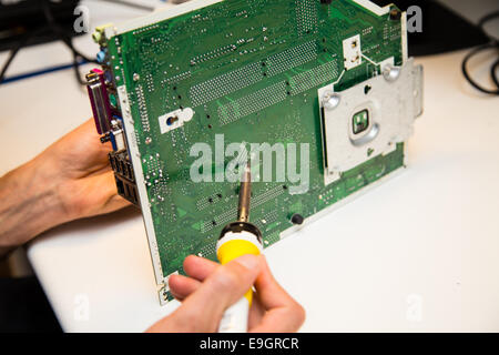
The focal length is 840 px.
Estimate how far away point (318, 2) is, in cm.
75.8
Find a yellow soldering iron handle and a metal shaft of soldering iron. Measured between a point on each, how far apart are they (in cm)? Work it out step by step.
Yellow soldering iron handle: pixel (225, 256), depth ≈ 64.4 cm
Metal shaft of soldering iron: pixel (245, 195), depth ≈ 72.0 cm
Difference in the image plane ≈ 4.7 cm
Depth difference = 72.0 − 64.4 = 7.6 cm
Distance = √(difference in the image plane² + depth difference²) = √(4.7² + 7.6²) = 8.9 cm
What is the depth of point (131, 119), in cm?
67.1
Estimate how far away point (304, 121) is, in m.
0.788
